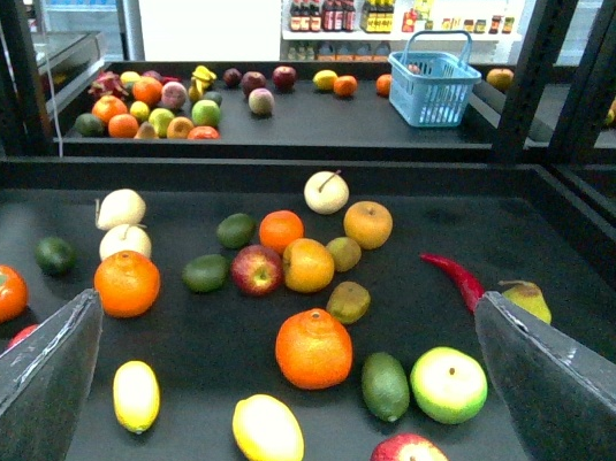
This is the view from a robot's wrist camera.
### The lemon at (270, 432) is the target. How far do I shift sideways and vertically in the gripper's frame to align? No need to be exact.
1 cm right, 39 cm down

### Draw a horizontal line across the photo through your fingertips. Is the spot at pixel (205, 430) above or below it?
Below

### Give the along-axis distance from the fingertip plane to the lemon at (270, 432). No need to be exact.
Around 23 cm

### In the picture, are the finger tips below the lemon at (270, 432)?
No

